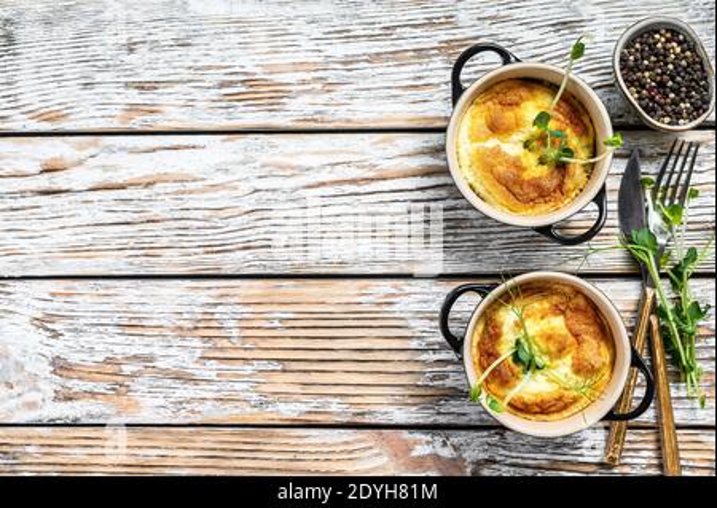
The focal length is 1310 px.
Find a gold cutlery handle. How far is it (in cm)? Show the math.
Pixel: (631, 379)
Edge pixels: (611, 464), (650, 289)
Span in pixels = sqrt((650 - 611)^2 + (464 - 289)^2) = 179 px
Physical span: about 11.1 cm
Distance from the camera = focal length * physical span / span in pixels = 1310 * 11.1 / 179 = 81.2 cm
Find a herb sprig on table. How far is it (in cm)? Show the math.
Pixel: (677, 287)
Edge pixels: (650, 179), (701, 406)
Span in pixels = sqrt((701 - 650)^2 + (406 - 179)^2) = 233 px
Physical span: about 14.4 cm
Distance from the camera = focal length * physical span / span in pixels = 1310 * 14.4 / 233 = 81.0 cm
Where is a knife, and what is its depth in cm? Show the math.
Pixel: (644, 319)
Edge pixels: (634, 150), (666, 472)
Span in pixels = sqrt((666 - 634)^2 + (472 - 150)^2) = 324 px
Physical span: about 20.0 cm
Distance from the camera = focal length * physical span / span in pixels = 1310 * 20.0 / 324 = 80.9 cm
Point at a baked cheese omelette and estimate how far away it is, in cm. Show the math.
Pixel: (555, 346)
Edge pixels: (480, 317), (607, 382)
Span in pixels = sqrt((607 - 480)^2 + (382 - 317)^2) = 143 px
Physical span: about 8.5 cm
Distance from the camera = focal length * physical span / span in pixels = 1310 * 8.5 / 143 = 77.9 cm
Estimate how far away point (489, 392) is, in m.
0.776
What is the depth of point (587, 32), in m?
0.824
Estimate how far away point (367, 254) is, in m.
0.823
